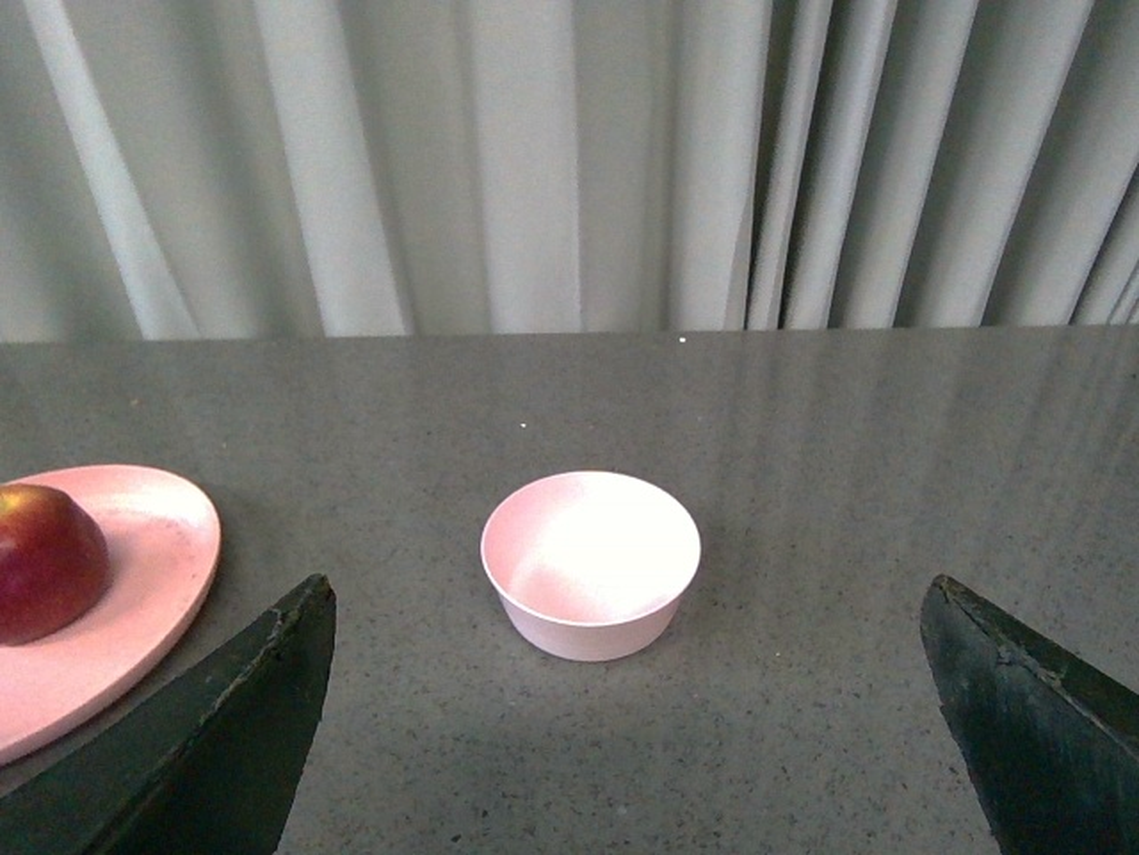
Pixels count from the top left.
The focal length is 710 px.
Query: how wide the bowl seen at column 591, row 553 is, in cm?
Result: 12.1 cm
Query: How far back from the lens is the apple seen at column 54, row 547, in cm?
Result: 38.2 cm
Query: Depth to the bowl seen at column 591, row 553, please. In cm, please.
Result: 45.1 cm
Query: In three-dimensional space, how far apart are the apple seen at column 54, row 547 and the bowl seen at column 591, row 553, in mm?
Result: 303 mm
